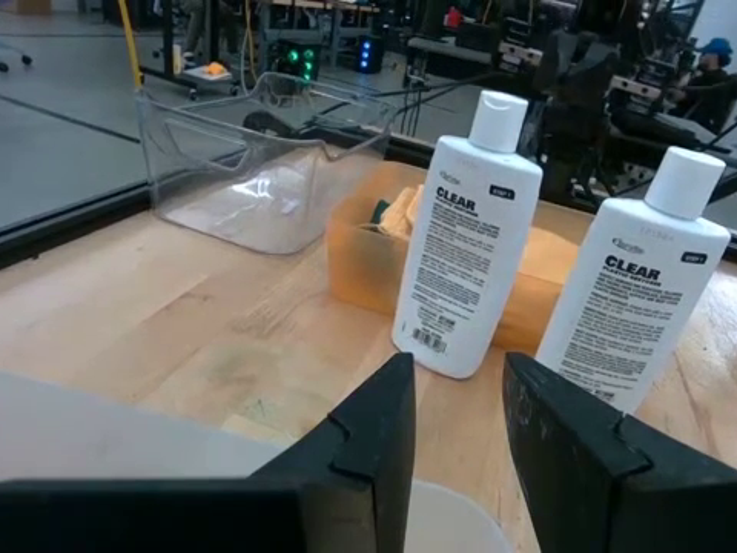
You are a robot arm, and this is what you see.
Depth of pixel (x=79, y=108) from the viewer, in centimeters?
Somewhere near 341.8 centimeters.

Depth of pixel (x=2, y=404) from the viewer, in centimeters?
Somewhere near 23.9 centimeters.

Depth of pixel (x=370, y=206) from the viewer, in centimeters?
Somewhere near 49.6 centimeters.

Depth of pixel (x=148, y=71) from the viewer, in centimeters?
Somewhere near 430.7 centimeters.

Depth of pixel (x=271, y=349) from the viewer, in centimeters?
Somewhere near 33.6 centimeters.

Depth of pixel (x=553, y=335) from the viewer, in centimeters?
Somewhere near 27.8 centimeters.

